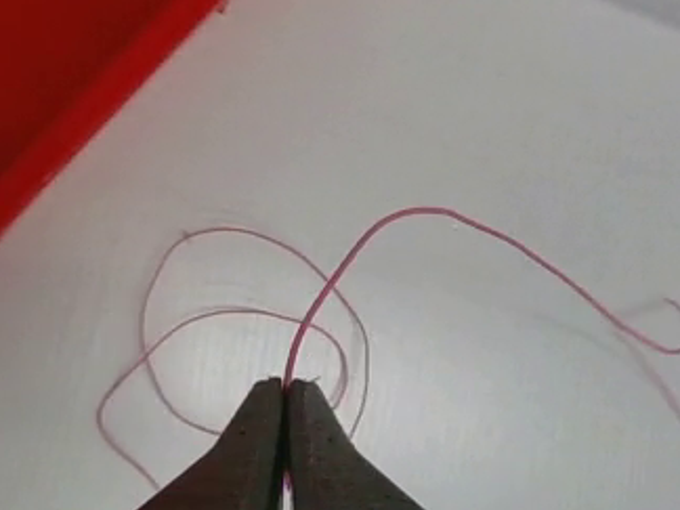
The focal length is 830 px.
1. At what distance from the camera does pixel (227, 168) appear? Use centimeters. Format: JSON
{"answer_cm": 39.3}
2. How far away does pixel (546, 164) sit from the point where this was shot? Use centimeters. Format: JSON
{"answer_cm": 43.8}
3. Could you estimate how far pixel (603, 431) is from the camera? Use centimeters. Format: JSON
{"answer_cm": 43.7}
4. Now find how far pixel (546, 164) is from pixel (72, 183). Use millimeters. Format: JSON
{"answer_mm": 239}
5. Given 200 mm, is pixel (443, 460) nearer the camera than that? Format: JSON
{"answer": false}
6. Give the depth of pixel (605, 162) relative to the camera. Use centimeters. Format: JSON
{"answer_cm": 44.7}
